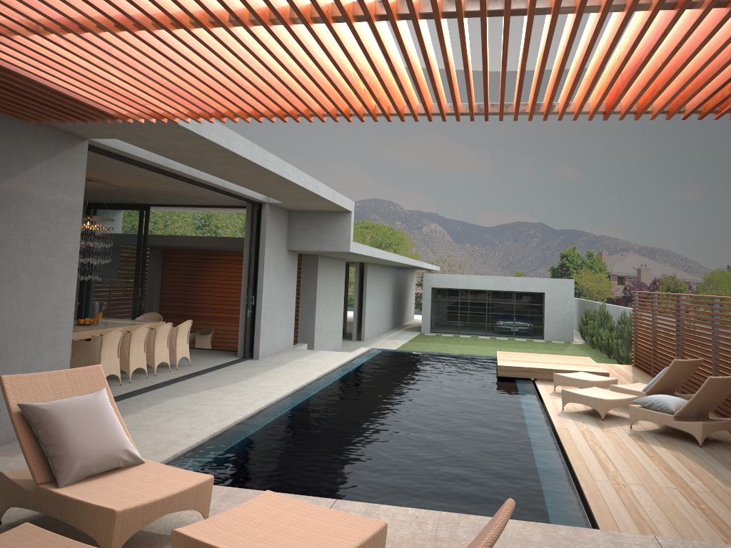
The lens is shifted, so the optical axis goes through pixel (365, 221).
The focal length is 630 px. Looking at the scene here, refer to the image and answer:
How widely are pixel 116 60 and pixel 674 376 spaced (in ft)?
28.1

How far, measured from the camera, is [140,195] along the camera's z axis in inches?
514

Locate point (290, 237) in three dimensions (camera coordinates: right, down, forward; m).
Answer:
(-1.75, 0.38, 14.62)

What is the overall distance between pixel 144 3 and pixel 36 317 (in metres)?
4.68

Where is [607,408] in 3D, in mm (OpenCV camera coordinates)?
(3294, 2548, 8573)

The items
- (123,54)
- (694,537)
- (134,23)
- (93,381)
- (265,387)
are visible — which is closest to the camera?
(134,23)

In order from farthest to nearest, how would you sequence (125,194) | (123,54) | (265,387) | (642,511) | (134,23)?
1. (125,194)
2. (265,387)
3. (642,511)
4. (123,54)
5. (134,23)

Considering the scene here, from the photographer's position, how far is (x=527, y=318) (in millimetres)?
28687

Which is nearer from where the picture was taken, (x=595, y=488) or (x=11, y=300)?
(x=595, y=488)

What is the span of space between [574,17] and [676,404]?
6418mm

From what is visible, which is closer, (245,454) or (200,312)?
(245,454)

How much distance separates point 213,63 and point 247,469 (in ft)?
12.3

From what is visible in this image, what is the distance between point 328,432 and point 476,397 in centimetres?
343

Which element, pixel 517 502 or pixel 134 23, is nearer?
pixel 134 23

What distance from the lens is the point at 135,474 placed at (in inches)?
148

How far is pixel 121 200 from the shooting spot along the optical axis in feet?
46.6

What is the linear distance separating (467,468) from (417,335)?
22236mm

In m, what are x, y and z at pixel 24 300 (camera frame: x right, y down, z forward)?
(-3.48, 0.81, 6.43)

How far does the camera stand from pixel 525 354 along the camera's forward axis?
13998mm

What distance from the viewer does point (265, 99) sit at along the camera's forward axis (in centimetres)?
482

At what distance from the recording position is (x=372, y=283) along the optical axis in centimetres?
2531

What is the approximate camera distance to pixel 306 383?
414 inches

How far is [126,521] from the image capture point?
319cm
